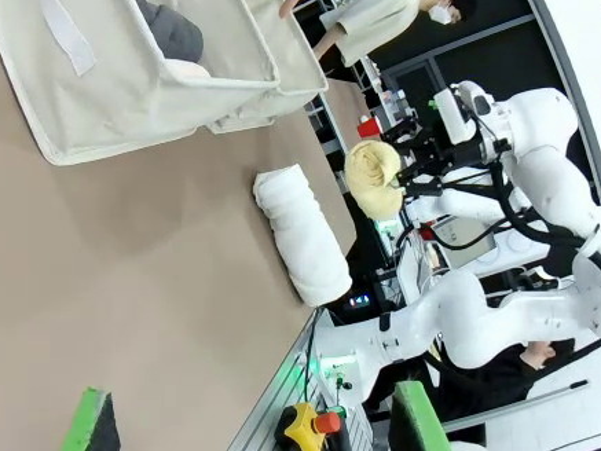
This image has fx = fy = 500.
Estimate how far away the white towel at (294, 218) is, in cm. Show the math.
Physical span ~ 20.7 cm
Edges: (273, 171), (332, 299)
Span in pixels = sqrt((332 - 273)**2 + (299 - 171)**2) = 141 px
Depth = focal length * physical span / span in pixels = 500 * 20.7 / 141 = 73.4 cm
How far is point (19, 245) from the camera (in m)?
0.338
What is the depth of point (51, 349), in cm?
33.3
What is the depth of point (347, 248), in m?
1.094
